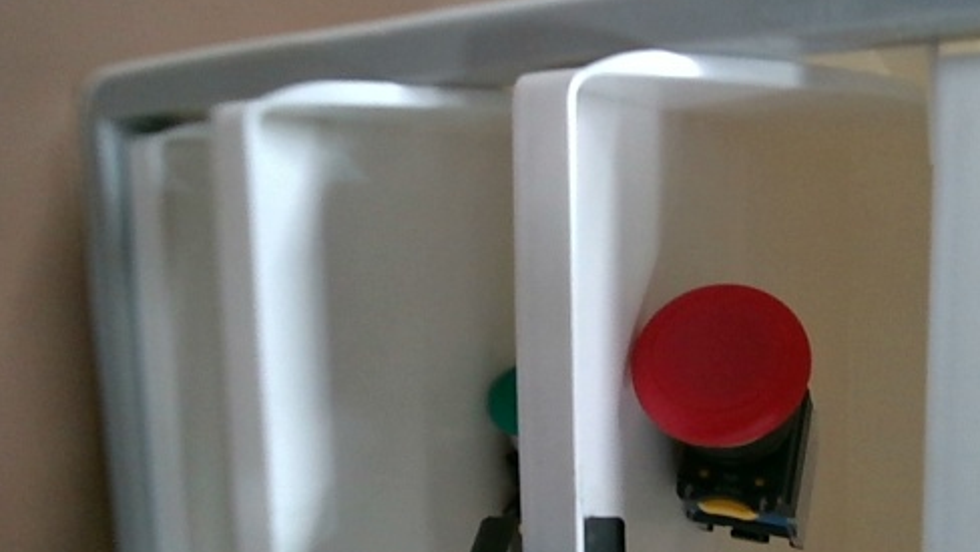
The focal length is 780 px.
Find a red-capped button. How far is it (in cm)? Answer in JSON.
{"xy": [721, 360], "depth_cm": 17.5}
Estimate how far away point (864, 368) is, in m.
0.280
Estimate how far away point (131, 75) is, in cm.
19.9
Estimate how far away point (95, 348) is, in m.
0.214
